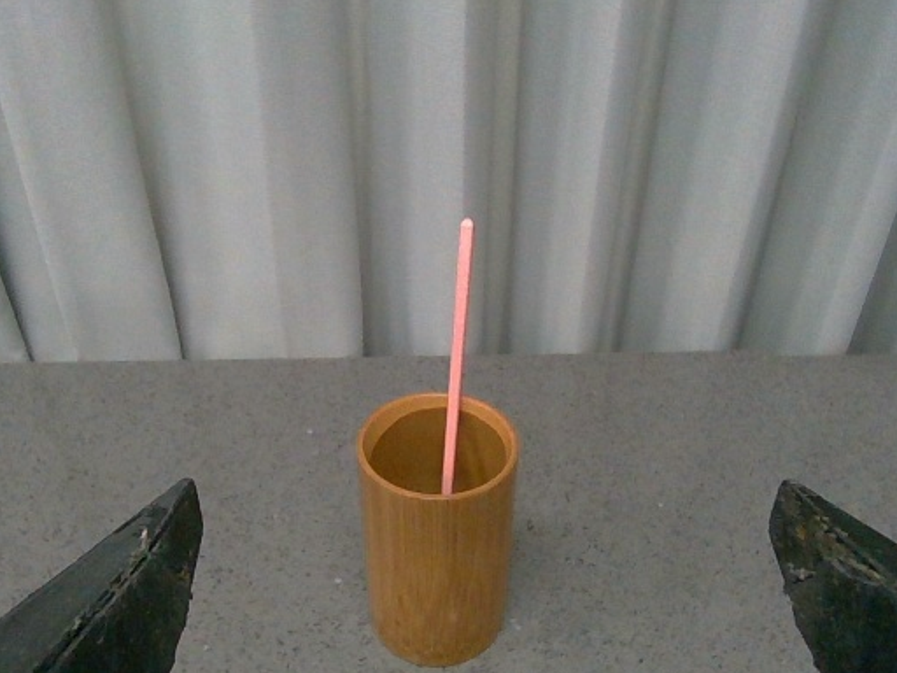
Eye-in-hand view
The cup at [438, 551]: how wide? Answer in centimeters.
7.1 centimeters

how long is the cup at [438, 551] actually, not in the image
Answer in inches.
5.8 inches

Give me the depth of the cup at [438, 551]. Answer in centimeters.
32.8 centimeters

